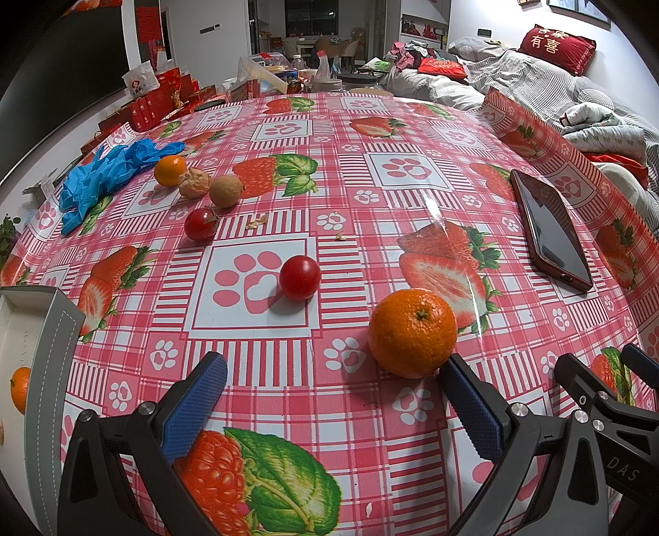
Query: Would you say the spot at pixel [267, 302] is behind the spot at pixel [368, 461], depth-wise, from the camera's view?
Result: yes
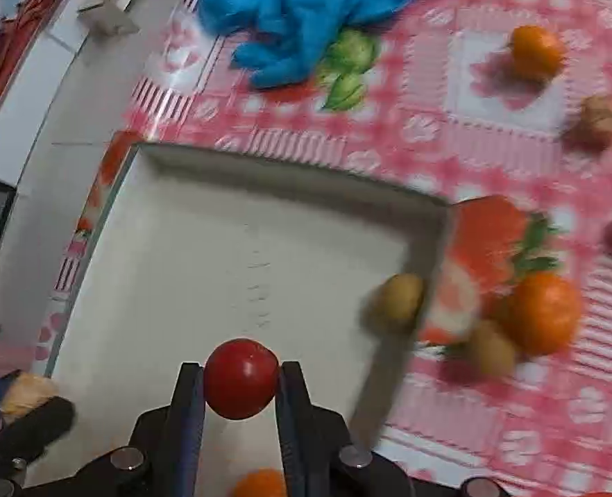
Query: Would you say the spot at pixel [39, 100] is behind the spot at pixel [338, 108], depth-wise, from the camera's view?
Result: yes
